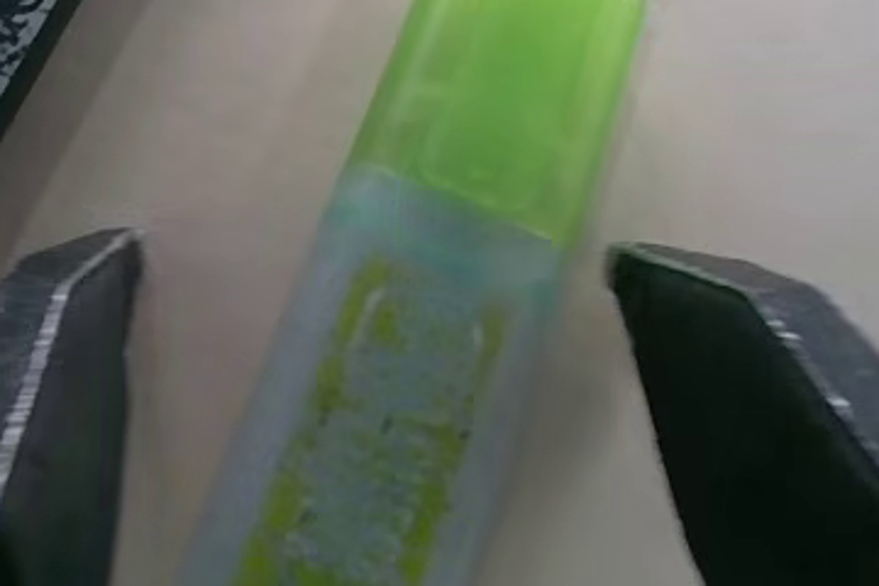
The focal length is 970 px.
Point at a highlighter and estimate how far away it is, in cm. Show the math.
Position in the image: (426, 379)
Opposite edges: (298, 286), (529, 378)
Size in pixels = sqrt((529 - 298)^2 + (378 - 286)^2) = 249 px
Actual size ≈ 2.5 cm
Depth = focal length * actual size / size in pixels = 970 * 2.5 / 249 = 9.7 cm
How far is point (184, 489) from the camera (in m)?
0.096
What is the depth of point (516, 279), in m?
0.097
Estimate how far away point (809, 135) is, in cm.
11.5
